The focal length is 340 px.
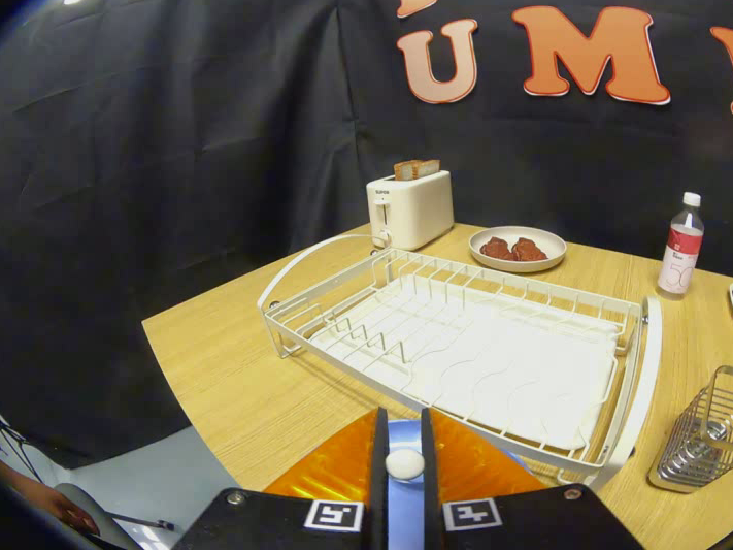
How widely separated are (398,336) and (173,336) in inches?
14.96

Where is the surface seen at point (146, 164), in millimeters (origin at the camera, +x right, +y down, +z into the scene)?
(-604, -336, 726)

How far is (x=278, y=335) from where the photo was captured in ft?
1.34

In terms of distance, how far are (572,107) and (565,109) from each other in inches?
0.76

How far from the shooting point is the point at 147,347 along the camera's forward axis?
0.88 metres

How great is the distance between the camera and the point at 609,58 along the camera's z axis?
41.6 centimetres

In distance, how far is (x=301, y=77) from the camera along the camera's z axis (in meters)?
0.90

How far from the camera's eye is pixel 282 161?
97.4 centimetres

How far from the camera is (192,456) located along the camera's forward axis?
0.95 meters

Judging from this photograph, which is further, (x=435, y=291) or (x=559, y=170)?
(x=559, y=170)

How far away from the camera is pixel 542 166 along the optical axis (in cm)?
68.9

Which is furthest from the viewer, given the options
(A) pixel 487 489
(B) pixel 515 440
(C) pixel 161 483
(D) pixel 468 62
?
(C) pixel 161 483

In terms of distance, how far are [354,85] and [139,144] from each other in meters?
0.72

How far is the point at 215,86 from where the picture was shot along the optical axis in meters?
0.75

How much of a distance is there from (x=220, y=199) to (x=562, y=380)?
95.1 cm

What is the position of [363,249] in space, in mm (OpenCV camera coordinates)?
(-7, -64, 731)

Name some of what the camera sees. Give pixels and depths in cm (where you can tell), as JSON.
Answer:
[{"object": "spoon", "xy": [404, 463]}, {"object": "small wire basket", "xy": [711, 431]}, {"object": "plastic bottle", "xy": [681, 246], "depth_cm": 33.9}, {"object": "white toaster", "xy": [409, 208], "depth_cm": 63.6}, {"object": "plate", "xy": [404, 529]}, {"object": "wooden table", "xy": [227, 385], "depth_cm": 37.7}]

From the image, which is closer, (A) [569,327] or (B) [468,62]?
(A) [569,327]
